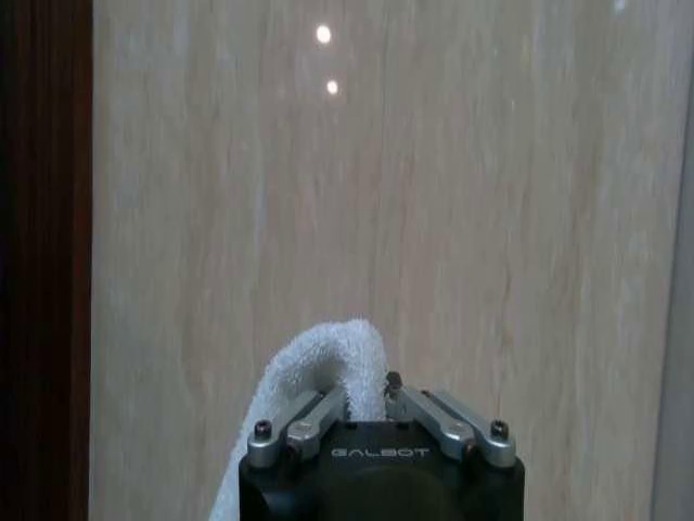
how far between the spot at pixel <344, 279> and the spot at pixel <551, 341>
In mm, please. 194
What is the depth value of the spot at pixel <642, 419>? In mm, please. 325
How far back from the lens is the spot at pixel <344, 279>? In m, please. 0.300
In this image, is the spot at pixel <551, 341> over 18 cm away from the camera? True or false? true
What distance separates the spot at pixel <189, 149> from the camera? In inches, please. 11.3
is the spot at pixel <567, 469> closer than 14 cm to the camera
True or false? false
